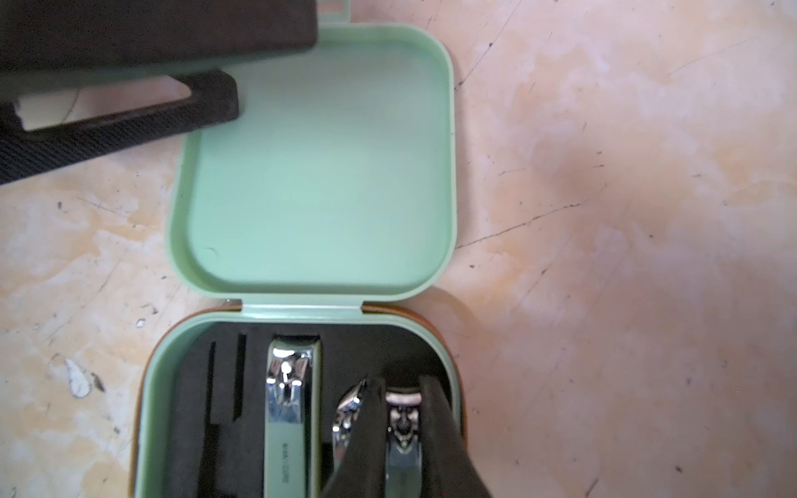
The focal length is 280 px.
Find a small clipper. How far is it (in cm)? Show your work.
Location: (292, 460)
Endpoints: (266, 418), (318, 418)
Size in the image = 318 - 266 = 52 px
Physical size ~ 1.9 cm
Depth = focal length * physical size / size in the image = 280 * 1.9 / 52 = 10.2 cm
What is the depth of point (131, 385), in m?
0.114
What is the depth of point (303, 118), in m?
0.122
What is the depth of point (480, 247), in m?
0.117
